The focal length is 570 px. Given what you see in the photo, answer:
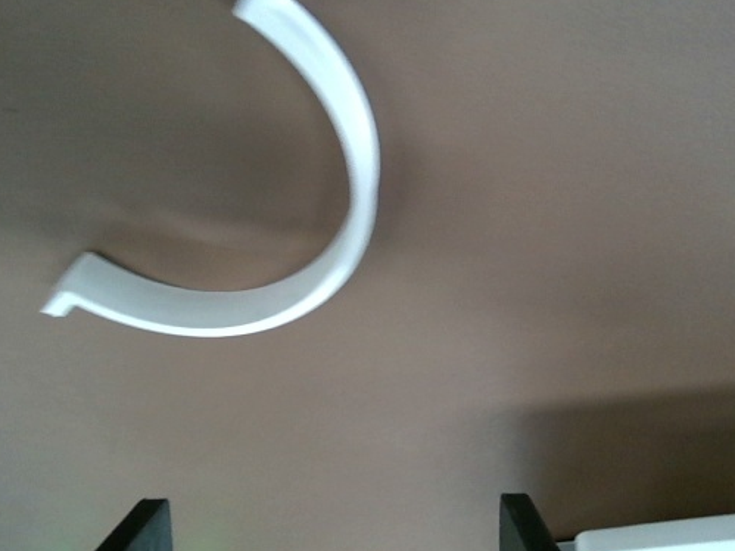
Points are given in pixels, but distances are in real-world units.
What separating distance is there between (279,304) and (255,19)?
12.6cm

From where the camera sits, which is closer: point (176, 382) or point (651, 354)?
point (651, 354)

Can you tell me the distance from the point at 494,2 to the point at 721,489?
35.3 centimetres

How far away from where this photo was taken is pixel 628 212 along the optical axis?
241mm

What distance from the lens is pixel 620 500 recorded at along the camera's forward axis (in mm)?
383

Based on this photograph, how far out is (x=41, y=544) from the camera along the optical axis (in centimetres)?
45.5

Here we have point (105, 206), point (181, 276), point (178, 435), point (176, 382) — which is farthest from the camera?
point (178, 435)

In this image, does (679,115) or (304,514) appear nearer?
(679,115)

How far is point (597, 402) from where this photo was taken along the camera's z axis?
0.320m

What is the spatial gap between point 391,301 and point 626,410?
0.159 m

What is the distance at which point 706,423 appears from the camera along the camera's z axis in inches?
12.90

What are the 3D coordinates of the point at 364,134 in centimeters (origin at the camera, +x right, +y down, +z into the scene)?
(-0.1, -5.1, 21.0)

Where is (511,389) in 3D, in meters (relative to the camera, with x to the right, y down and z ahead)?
(0.081, 0.064, 0.315)

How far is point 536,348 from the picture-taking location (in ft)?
0.966

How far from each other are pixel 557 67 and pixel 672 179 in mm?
71

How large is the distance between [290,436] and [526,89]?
0.796ft

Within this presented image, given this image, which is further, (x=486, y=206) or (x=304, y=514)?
(x=304, y=514)

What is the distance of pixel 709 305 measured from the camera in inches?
10.70

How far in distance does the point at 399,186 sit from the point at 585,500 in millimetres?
277

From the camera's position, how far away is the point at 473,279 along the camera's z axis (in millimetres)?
267

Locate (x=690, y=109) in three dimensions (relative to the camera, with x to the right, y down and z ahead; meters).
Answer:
(0.121, -0.062, 0.213)

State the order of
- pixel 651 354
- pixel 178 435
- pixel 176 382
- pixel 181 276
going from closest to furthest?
pixel 181 276 → pixel 651 354 → pixel 176 382 → pixel 178 435

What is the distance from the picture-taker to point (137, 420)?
34.7cm
